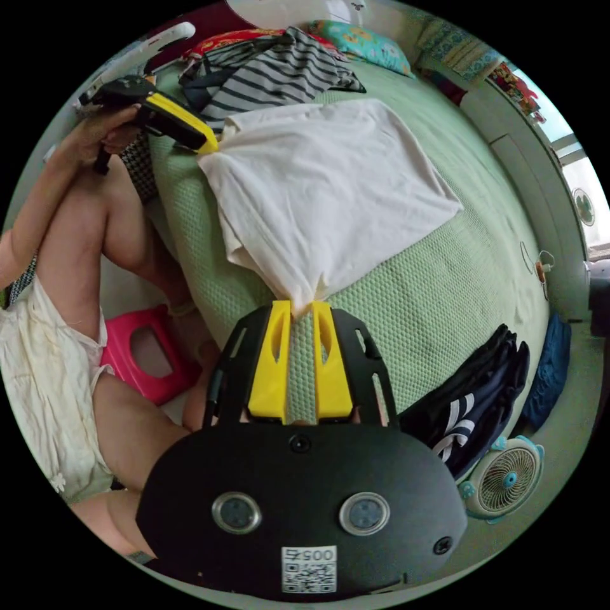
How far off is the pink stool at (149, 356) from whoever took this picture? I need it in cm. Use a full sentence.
From the viewpoint of this photo, the pink stool at (149, 356) is 46.5 cm away.
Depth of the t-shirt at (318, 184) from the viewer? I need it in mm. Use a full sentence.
Relative to the camera, the t-shirt at (318, 184) sits at a depth of 176 mm.
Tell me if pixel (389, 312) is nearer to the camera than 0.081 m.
no
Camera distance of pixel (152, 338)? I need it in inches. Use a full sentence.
The distance from the camera to pixel (152, 338) is 18.8 in.
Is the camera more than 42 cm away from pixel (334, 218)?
no
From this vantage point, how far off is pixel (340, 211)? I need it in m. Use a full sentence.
From where the picture was taken, pixel (340, 211) is about 0.184 m away.
